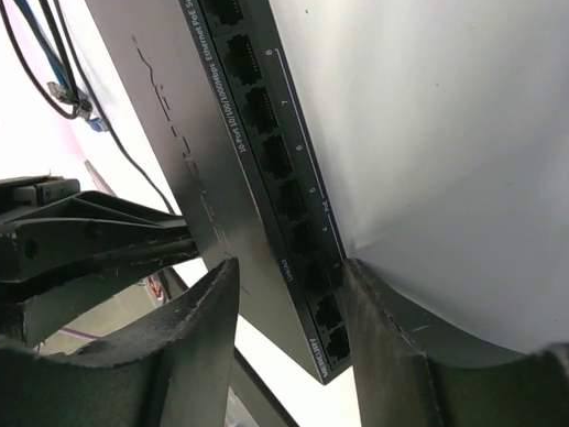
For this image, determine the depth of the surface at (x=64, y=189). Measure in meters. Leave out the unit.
0.223
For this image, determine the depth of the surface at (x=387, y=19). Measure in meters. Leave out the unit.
0.088
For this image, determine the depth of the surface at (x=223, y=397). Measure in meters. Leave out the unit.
0.119
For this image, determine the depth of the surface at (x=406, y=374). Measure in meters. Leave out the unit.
0.067
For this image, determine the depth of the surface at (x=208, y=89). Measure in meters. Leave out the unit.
0.124
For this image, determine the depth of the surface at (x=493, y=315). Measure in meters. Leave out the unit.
0.100
